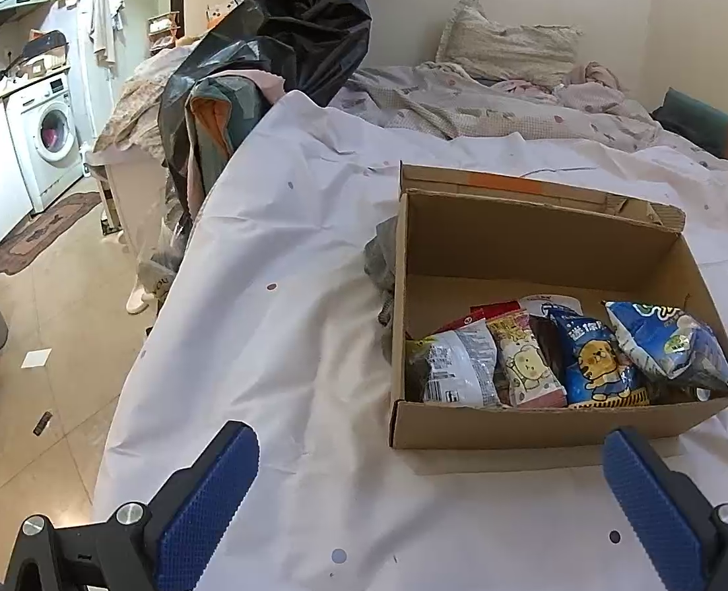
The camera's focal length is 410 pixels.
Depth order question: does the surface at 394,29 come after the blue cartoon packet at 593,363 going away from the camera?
yes

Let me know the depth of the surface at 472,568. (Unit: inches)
It's about 8.3 inches away.

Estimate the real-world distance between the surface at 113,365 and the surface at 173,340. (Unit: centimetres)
Best guess: 88.5 centimetres.

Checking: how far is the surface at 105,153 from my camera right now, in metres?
Close to 0.711 metres.

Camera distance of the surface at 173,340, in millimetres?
Roughly 352 millimetres.

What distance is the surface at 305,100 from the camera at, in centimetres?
About 61.5 centimetres from the camera.

